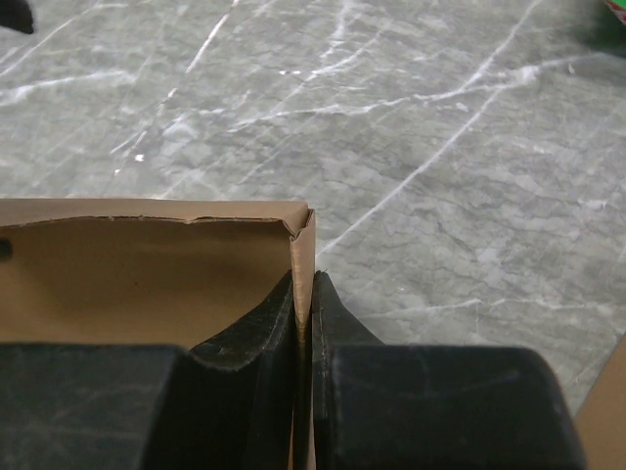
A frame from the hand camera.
[INFO] range to the spot at pixel (369, 49) (cm): 29
[INFO] the spot at pixel (166, 335) z-depth (cm): 17
[INFO] measured distance the spot at pixel (494, 126) to the spot at pixel (525, 283) (cm): 11
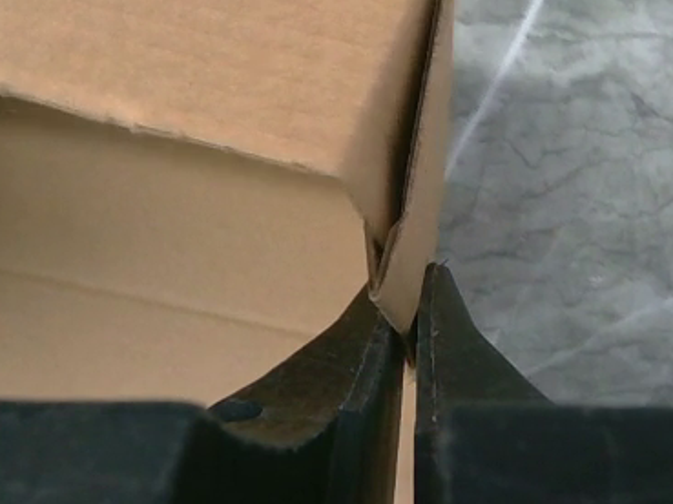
[INFO] range to the spot at pixel (137, 388) (cm): 21
[INFO] the spot at pixel (356, 437) z-depth (cm): 7
[INFO] measured distance the spot at pixel (624, 190) to the spot at pixel (228, 329) (cm): 11
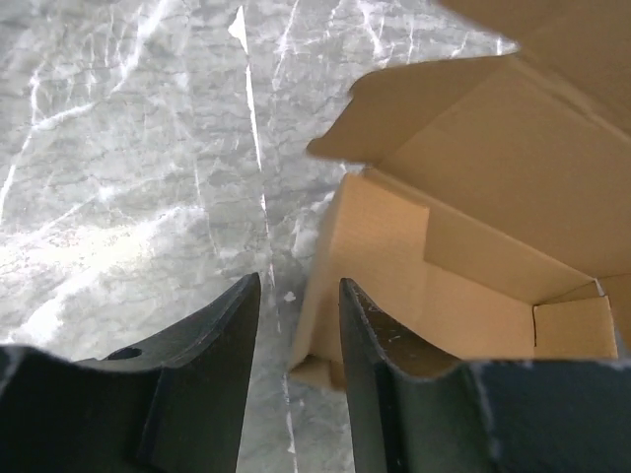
[INFO] range to the spot at pixel (267, 234) (cm): 22
[INFO] the spot at pixel (155, 256) z-depth (cm): 20
[INFO] measured distance the spot at pixel (267, 234) to the spot at pixel (593, 120) (cm): 16
